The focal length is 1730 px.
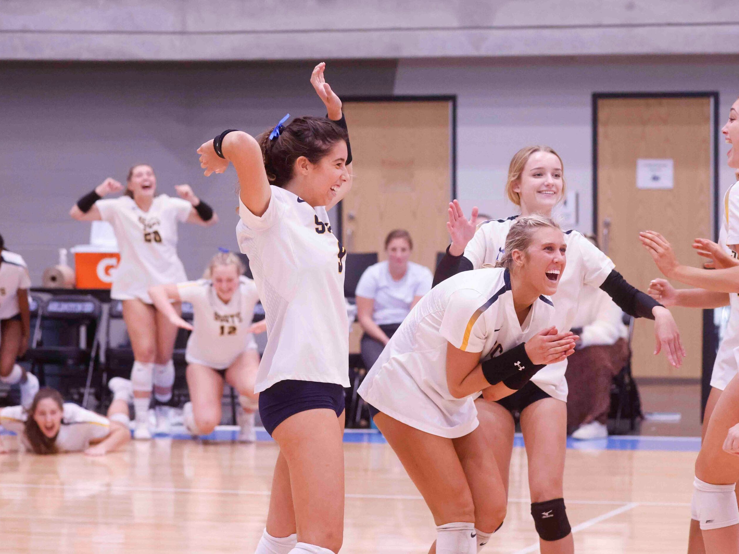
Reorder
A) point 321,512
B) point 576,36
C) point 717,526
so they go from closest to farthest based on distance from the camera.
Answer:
point 321,512 → point 717,526 → point 576,36

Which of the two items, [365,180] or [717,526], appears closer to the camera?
[717,526]

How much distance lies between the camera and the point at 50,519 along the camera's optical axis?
8167 millimetres

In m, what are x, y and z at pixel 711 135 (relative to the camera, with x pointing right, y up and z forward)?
(3.60, 1.49, 18.24)

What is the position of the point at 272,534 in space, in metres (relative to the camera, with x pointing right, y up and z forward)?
(-0.26, -0.69, 4.66)

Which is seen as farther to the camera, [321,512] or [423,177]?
[423,177]

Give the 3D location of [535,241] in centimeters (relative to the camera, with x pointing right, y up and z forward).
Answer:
(48, 10, 501)

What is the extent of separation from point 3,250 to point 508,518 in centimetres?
699

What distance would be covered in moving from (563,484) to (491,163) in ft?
29.9

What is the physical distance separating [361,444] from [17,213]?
8.22 m

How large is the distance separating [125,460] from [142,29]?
287 inches

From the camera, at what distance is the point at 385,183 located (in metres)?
19.1

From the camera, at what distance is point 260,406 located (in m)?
4.42

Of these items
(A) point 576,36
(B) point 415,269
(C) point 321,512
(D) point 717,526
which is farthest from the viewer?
(A) point 576,36

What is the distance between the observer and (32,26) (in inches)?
687

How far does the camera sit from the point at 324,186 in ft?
15.1

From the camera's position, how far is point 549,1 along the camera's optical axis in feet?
55.3

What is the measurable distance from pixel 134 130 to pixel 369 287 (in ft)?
20.7

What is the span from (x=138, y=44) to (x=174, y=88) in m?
1.90

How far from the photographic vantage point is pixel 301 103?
19146 mm

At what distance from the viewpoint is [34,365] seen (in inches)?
611

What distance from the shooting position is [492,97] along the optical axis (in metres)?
18.7
